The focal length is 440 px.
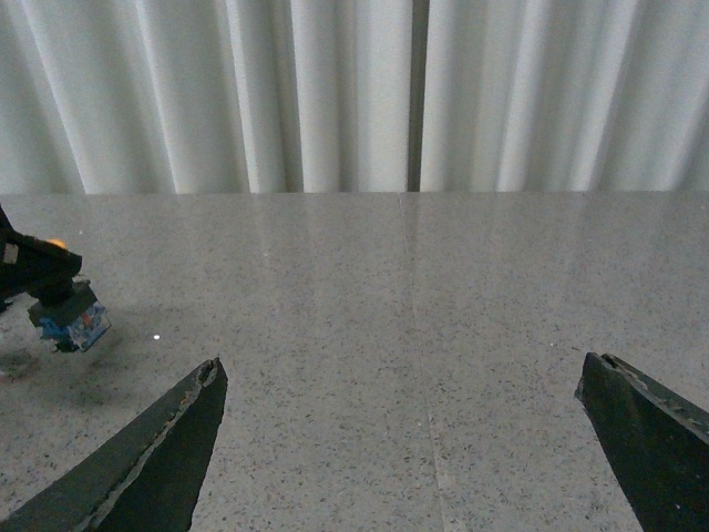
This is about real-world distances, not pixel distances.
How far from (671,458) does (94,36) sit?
758mm

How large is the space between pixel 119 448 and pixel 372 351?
0.289 m

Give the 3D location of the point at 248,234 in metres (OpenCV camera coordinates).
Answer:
(-0.130, -0.045, 0.541)

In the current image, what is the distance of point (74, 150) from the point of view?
0.660m

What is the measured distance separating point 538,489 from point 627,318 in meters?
0.212

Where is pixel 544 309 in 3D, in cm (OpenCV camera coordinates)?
(17.2, 3.5, 39.9)

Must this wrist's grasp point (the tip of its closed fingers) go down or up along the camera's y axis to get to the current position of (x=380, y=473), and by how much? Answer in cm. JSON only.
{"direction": "down", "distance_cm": 9.6}

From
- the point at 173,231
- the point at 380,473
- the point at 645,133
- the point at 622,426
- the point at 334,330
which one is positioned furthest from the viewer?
the point at 645,133

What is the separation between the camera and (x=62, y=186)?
0.733 meters

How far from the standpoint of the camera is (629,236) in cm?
53.0

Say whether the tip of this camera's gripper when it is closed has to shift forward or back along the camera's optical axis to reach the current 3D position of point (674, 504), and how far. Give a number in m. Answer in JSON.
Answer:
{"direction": "back", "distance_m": 0.025}

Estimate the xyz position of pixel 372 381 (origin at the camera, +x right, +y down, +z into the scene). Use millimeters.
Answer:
(13, 81, 322)

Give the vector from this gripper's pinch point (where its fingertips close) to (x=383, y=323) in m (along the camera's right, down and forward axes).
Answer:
(0.017, 0.022, 0.284)

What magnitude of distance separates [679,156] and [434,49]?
0.397 metres

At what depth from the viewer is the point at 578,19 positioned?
1.889 feet

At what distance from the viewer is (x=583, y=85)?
0.618 meters

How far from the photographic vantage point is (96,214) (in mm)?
598

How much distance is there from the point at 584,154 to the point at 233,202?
1.718 ft

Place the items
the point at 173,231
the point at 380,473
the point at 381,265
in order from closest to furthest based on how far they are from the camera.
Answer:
1. the point at 380,473
2. the point at 381,265
3. the point at 173,231

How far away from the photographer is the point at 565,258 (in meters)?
0.482

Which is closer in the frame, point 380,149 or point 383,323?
point 383,323

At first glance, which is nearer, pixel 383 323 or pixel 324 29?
pixel 383 323

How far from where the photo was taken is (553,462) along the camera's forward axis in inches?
10.31

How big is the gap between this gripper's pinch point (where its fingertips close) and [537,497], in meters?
0.200

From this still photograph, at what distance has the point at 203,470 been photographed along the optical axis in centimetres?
8.9

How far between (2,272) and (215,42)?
477 mm

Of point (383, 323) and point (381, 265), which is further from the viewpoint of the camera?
point (381, 265)
